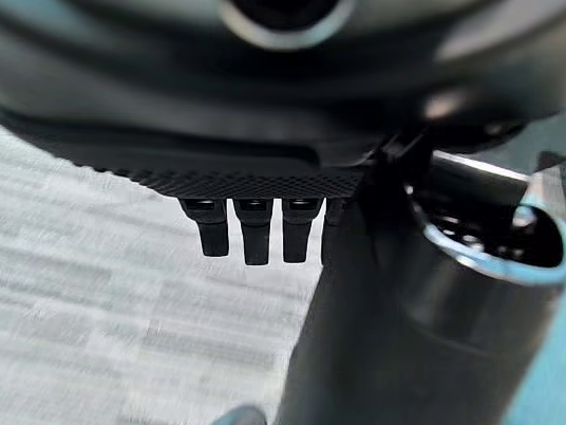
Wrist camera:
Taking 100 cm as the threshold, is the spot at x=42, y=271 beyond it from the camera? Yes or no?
no

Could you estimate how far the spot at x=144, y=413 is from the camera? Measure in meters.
That's 0.513 m.

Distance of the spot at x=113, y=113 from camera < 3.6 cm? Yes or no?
no

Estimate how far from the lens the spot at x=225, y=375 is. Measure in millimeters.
The spot at x=225, y=375 sits about 553 mm away.

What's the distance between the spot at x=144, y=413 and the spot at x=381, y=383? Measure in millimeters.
About 594 mm.

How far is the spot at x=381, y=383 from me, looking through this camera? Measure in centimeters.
I'd estimate 6.5 cm.

